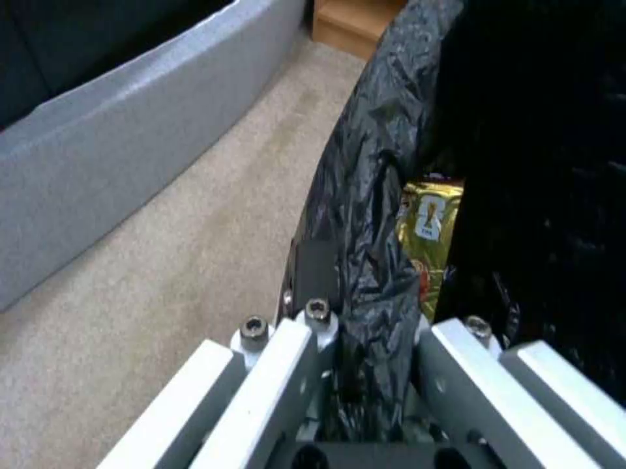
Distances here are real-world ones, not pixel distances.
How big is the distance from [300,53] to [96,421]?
793 mm

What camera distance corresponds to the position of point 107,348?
0.456m

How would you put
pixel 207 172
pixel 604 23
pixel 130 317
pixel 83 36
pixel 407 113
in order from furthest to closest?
pixel 207 172, pixel 130 317, pixel 83 36, pixel 604 23, pixel 407 113

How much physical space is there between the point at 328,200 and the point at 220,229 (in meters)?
0.494

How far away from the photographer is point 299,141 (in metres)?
0.723

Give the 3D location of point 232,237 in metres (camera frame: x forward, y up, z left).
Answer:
(0.575, -0.005, 0.147)

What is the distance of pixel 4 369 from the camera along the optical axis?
42.8 cm

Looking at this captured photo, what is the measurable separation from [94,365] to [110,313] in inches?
2.40

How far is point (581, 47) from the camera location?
153 mm

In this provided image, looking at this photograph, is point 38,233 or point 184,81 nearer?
point 38,233

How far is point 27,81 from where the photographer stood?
393 mm

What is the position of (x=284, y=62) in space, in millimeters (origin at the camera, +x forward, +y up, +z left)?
(869, 351, 79)

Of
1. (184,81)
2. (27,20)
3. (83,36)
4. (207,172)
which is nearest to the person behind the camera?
(27,20)

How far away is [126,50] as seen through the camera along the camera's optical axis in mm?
483

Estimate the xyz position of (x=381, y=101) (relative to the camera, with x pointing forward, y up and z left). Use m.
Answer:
(0.122, 0.038, -0.026)

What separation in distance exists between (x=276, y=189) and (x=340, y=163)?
20.85 inches

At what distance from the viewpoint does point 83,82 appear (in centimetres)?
45.1

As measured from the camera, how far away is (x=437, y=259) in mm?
245

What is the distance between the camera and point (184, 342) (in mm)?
471

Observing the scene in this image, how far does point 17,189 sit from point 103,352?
0.642ft

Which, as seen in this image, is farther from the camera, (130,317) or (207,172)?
(207,172)

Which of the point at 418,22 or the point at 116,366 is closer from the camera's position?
the point at 418,22

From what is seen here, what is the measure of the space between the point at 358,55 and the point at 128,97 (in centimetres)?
64.7
